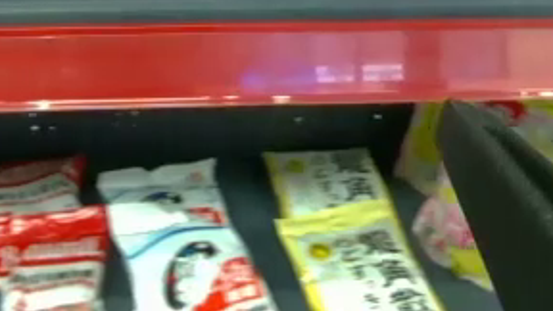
Estimate the true distance between the spot at [123, 114] and the spot at [35, 302].
A: 10.2 centimeters B: 32.4 centimeters C: 22.1 centimeters D: 15.0 centimeters
C
Tell me how far into the scene the spot at [35, 302] sits, measured from the camera.
A: 122.5 centimeters B: 56.1 centimeters
B
So which is further, the spot at [48, 150] or the spot at [216, 283]?
A: the spot at [48, 150] B: the spot at [216, 283]
A
